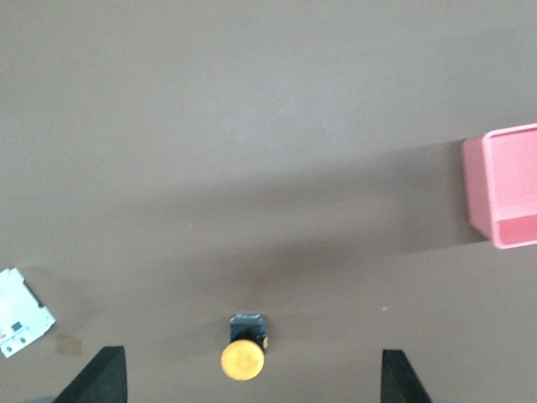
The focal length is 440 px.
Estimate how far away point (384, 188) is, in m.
0.461
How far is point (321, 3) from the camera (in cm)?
43.7
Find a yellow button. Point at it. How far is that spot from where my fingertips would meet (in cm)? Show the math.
Where the fingertips would meet: pixel (258, 360), depth ~ 16.4 cm
Yellow button: pixel (243, 357), depth ~ 40.8 cm
Ahead = object depth - fingertip depth = 40.8 - 16.4 = 24.4 cm
Right of the fingertips ~ -3.0 cm
Down from the fingertips ~ 8.6 cm
Straight-line distance = sqrt(ahead**2 + right**2 + down**2) = sqrt(24.4**2 + (-3.0)**2 + 8.6**2) = 26.0 cm
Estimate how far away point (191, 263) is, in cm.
47.2
